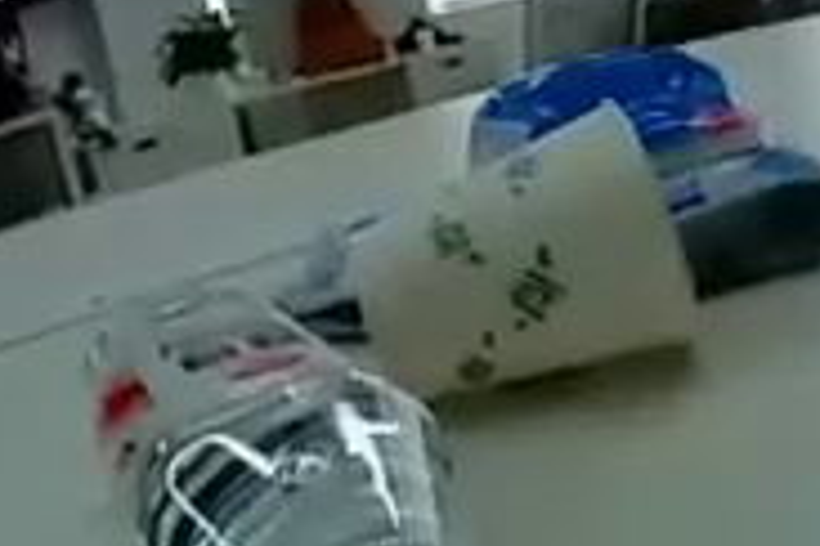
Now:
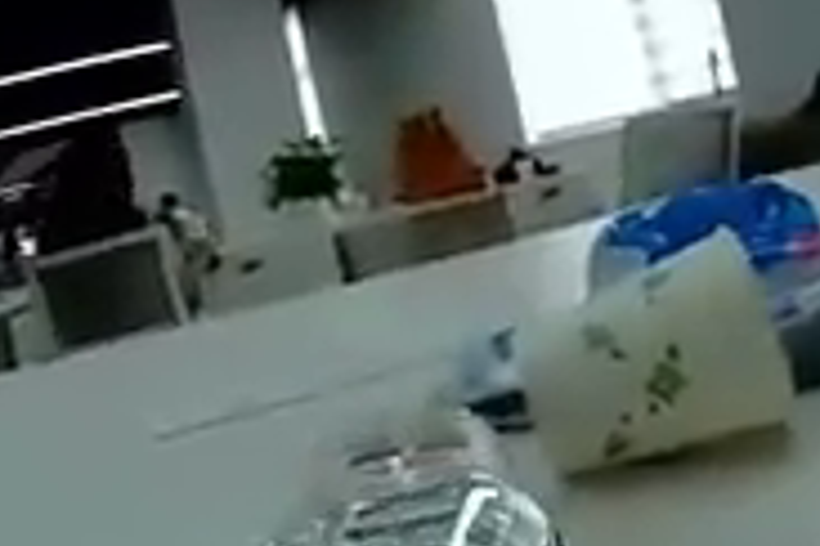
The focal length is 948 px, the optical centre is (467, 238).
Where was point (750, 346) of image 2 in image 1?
[639, 247]
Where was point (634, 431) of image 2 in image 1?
[498, 352]
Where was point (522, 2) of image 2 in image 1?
out of view
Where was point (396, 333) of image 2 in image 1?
[265, 218]
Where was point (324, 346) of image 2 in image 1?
[188, 235]
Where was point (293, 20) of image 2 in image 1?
out of view
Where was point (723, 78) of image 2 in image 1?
out of view
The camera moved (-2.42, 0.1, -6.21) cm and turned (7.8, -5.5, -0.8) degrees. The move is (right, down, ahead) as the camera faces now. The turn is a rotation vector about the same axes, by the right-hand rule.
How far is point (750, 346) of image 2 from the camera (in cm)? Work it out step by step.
Match in image 1: (639, 247)
Lens distortion: too large to triangulate
Estimated depth ≈ 31.2 cm
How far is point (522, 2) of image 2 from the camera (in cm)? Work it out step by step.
Match in image 1: out of view, so can't triangulate
Estimated depth ≈ 496.2 cm
